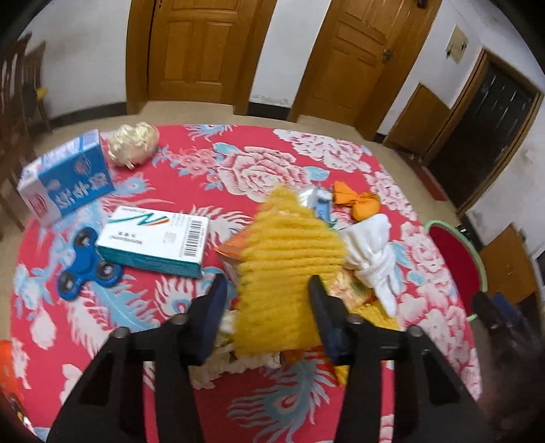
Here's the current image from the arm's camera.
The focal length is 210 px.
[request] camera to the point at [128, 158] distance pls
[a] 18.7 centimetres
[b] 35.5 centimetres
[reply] [a] 18.7 centimetres
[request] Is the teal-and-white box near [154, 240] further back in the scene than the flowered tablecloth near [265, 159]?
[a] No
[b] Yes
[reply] [a] No
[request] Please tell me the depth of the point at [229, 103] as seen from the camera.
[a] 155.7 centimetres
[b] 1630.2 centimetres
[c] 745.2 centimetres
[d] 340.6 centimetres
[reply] [a] 155.7 centimetres
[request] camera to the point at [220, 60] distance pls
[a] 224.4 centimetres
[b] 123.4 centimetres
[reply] [b] 123.4 centimetres
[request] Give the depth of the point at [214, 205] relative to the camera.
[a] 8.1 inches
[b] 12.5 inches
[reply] [a] 8.1 inches
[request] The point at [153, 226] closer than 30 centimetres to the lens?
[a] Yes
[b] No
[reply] [a] Yes
